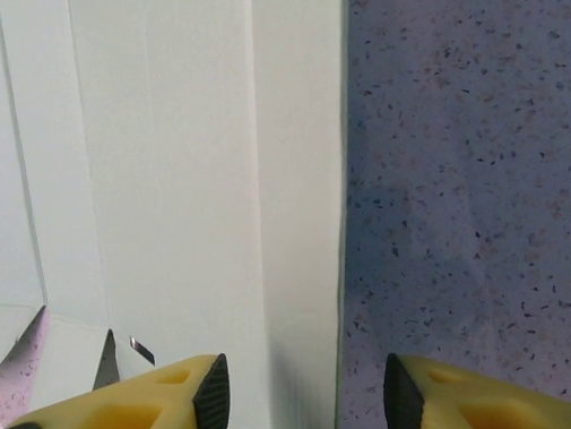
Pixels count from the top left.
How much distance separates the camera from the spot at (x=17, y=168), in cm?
20.3 centimeters.
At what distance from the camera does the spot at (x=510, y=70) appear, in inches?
6.6 inches.
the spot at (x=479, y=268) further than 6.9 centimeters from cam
Yes.
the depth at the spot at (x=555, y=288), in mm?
164 millimeters.
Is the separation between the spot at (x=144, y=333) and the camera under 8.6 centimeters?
No.
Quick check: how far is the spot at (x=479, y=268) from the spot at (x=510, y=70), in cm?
7.8 centimeters.
